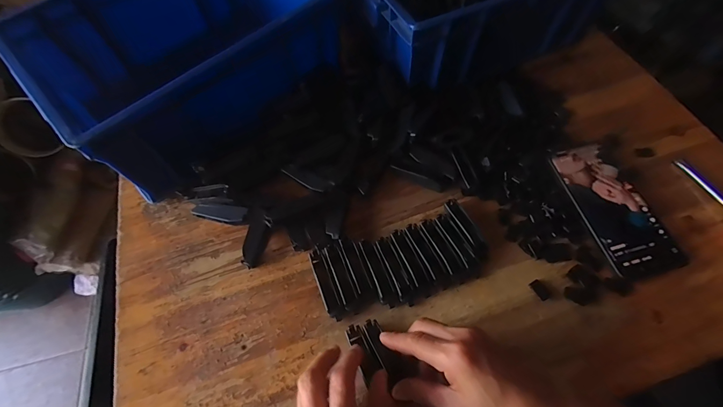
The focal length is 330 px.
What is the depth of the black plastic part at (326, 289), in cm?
34.9
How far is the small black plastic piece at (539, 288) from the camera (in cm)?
34.6
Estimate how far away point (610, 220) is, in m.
0.37
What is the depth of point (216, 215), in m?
0.38
